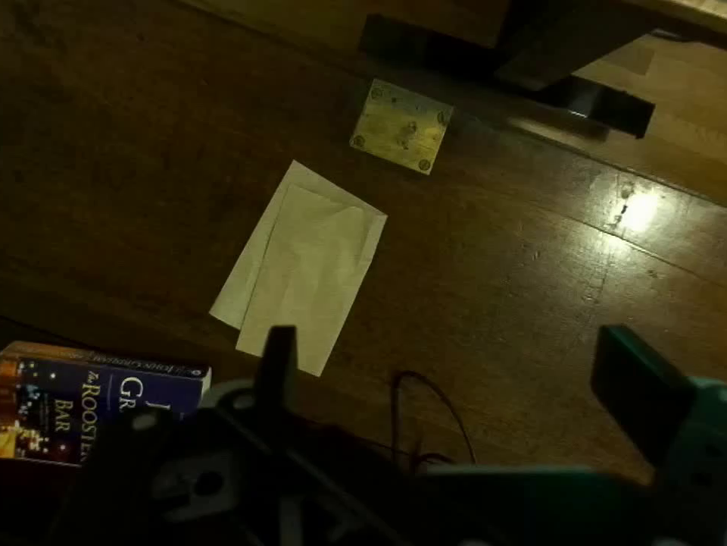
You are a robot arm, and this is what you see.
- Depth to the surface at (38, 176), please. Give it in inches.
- 20.4 in
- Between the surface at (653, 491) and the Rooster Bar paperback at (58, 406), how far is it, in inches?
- 21.2 in
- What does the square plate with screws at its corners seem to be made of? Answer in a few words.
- Metal, probably brass
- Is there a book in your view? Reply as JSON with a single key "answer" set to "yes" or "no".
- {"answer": "yes"}
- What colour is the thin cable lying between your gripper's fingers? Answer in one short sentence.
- The cable is black.
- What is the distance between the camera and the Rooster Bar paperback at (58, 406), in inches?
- 19.8 in
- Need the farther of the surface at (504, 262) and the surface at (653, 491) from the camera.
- the surface at (504, 262)
